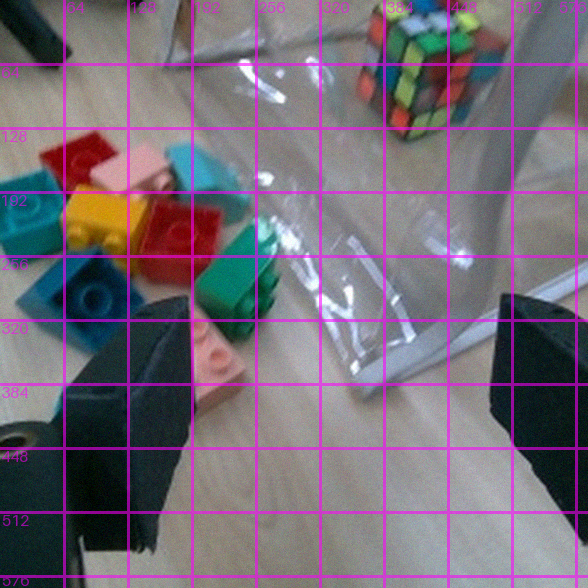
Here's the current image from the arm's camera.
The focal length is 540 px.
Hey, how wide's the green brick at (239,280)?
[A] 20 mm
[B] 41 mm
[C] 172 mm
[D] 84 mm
[B] 41 mm

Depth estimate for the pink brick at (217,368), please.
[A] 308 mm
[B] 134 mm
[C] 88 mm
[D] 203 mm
[D] 203 mm

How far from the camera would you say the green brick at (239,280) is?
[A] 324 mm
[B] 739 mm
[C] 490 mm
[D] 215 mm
[D] 215 mm

